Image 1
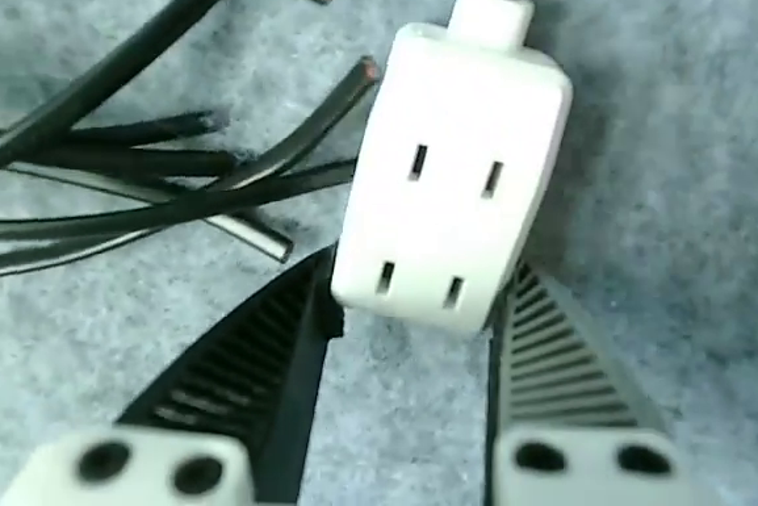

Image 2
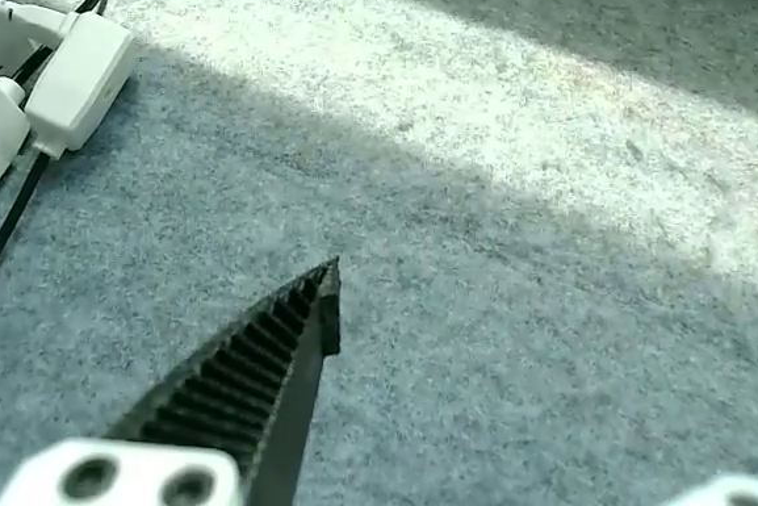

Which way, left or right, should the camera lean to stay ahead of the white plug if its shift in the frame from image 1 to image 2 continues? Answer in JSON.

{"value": "left"}

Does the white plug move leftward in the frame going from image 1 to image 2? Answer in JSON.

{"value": "yes"}

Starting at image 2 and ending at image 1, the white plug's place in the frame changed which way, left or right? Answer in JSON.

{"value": "right"}

